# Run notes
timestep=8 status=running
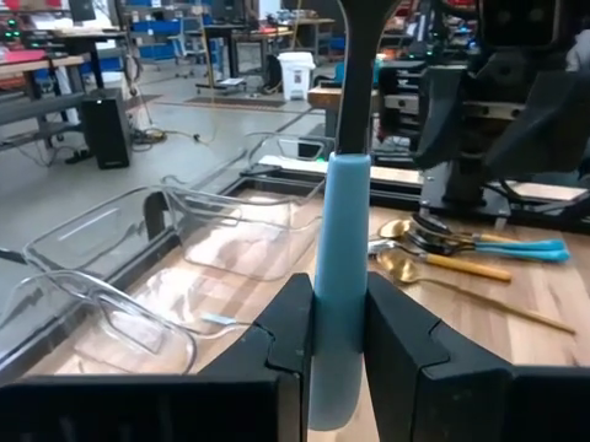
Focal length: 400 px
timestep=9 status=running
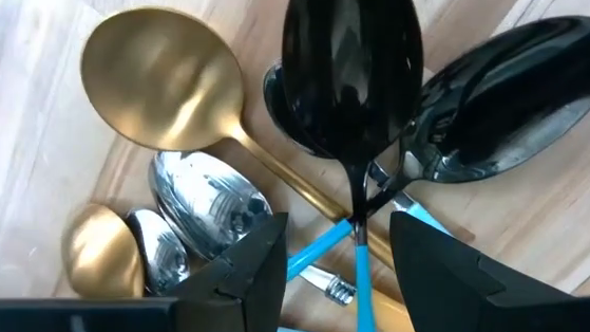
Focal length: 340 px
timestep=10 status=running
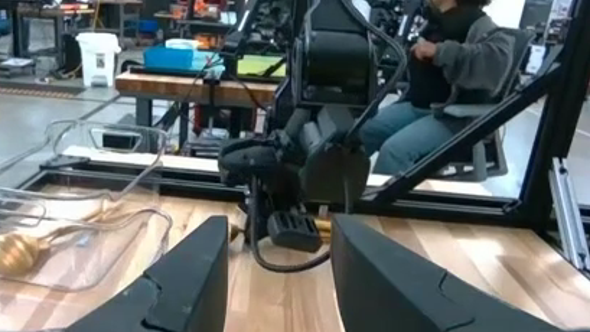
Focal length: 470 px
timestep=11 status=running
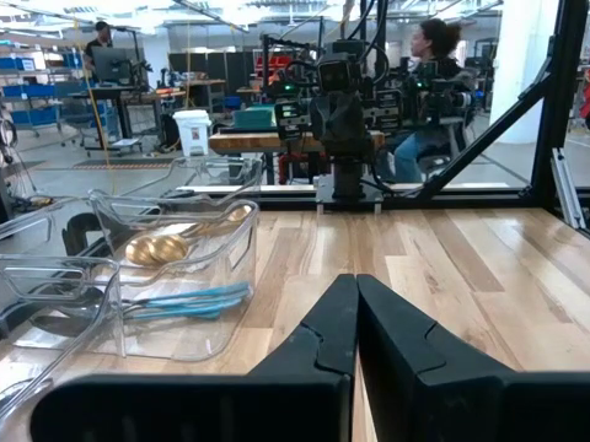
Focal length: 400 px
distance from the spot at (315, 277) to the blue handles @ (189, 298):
16 cm
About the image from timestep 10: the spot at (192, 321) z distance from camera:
6 cm
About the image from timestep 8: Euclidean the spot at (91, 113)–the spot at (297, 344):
351 cm
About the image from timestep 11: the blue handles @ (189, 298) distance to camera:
46 cm
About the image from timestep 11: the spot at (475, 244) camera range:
59 cm
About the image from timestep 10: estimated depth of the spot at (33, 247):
48 cm
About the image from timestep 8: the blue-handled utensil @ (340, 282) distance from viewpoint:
9 cm
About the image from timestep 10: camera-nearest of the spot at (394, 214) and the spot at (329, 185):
the spot at (329, 185)
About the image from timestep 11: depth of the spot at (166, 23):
477 cm
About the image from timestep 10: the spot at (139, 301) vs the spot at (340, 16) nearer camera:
the spot at (139, 301)
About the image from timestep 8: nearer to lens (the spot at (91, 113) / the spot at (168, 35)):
the spot at (91, 113)
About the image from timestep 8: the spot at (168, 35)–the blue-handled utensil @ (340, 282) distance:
587 cm
